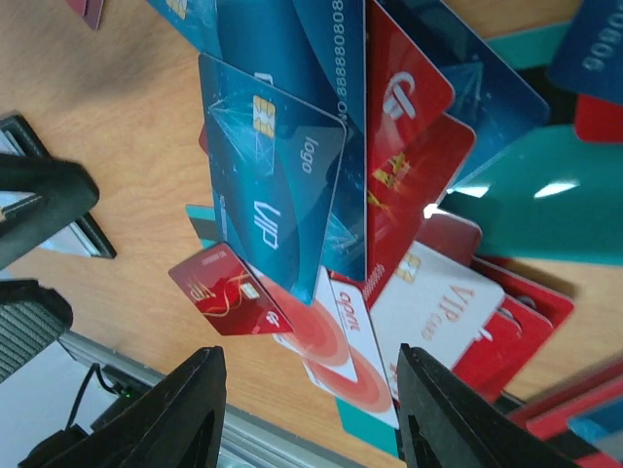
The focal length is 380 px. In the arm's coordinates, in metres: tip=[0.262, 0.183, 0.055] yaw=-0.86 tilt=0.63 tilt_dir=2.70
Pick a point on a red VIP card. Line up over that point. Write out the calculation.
Red VIP card: at (215, 280)
Going straight down, the gripper lands at: (381, 271)
Offset right in the picture ≈ -0.089 m
Offset up in the picture ≈ -0.059 m
Picture right, in the arm's axes = (cos(yaw), sin(yaw)) = (cos(-0.86), sin(-0.86)) = (0.652, -0.758)
Picture up, in the arm's axes = (-sin(yaw), cos(yaw)) = (0.758, 0.652)
Move = offset right × picture right + offset up × picture up = -0.089 × (0.652, -0.758) + (-0.059) × (0.758, 0.652) = (-0.103, 0.029) m
Goal = tip + move = (0.262, 0.183) + (-0.103, 0.029) = (0.159, 0.212) m
Distance to move = √((-0.103)² + 0.029²) = 0.107 m
Lined up already (within 0.02 m)? 0.107 ≥ 0.02, so no
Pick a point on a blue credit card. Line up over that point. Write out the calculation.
Blue credit card: at (275, 145)
Going straight down, the gripper lands at: (381, 271)
Offset right in the picture ≈ -0.038 m
Offset up in the picture ≈ 0.034 m
Picture right, in the arm's axes = (cos(yaw), sin(yaw)) = (cos(-0.86), sin(-0.86)) = (0.652, -0.758)
Picture up, in the arm's axes = (-sin(yaw), cos(yaw)) = (0.758, 0.652)
Move = offset right × picture right + offset up × picture up = -0.038 × (0.652, -0.758) + 0.034 × (0.758, 0.652) = (0.001, 0.051) m
Goal = tip + move = (0.262, 0.183) + (0.001, 0.051) = (0.263, 0.234) m
Distance to move = √(0.001² + 0.051²) = 0.051 m
Lined up already (within 0.02 m)? 0.051 ≥ 0.02, so no
